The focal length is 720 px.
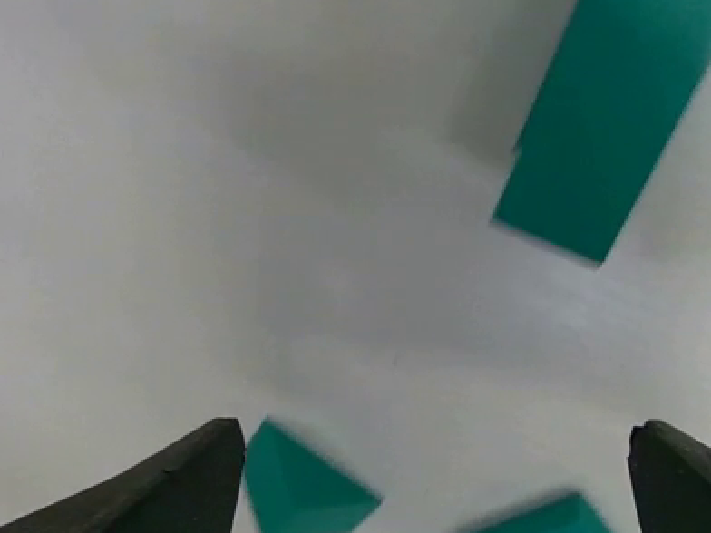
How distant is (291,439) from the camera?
23.6 centimetres

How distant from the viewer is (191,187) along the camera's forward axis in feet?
0.69

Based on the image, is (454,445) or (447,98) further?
(454,445)

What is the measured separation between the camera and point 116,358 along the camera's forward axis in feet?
0.81

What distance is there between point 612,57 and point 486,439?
12.5cm

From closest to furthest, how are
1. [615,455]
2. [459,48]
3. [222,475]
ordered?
[222,475] < [459,48] < [615,455]

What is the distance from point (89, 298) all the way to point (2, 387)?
6.1 cm

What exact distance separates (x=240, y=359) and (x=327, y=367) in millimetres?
29

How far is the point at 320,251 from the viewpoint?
8.06 inches

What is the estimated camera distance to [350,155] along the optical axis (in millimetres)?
191

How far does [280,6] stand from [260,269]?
0.07 metres

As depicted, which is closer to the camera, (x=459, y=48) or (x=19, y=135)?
(x=459, y=48)

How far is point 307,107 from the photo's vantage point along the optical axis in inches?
7.45

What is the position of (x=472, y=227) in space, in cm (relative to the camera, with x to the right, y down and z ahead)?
(3.1, -1.0, 18.8)

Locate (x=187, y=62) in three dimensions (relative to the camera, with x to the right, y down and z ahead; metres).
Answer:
(-0.042, -0.052, 0.195)

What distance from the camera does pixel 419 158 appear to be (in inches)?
7.28

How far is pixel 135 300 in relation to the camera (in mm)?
233

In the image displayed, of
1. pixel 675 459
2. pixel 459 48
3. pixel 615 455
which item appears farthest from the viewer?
pixel 615 455

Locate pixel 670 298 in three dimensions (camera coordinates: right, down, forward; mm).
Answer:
(82, 8, 178)

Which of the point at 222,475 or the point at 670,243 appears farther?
the point at 670,243

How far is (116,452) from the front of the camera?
10.44 inches

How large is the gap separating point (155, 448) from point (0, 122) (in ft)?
0.38

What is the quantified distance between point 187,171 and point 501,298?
0.308 ft
